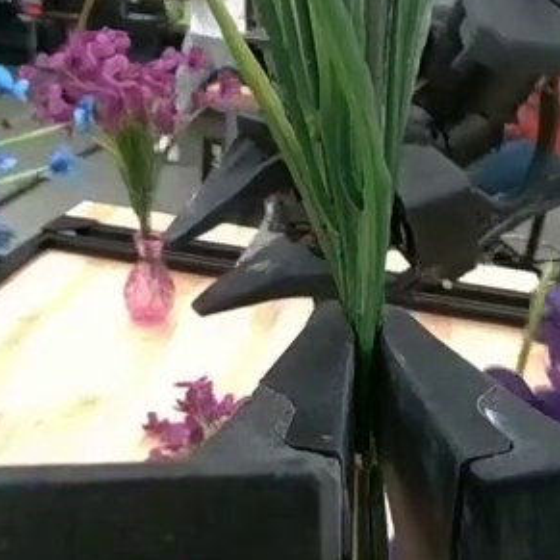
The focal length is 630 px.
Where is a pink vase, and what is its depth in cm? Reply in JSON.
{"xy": [151, 281], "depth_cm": 72.5}
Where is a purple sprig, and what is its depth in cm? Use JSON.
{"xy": [206, 408], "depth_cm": 55.2}
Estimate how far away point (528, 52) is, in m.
0.291
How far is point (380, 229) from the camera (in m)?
0.100
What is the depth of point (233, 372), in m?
0.679
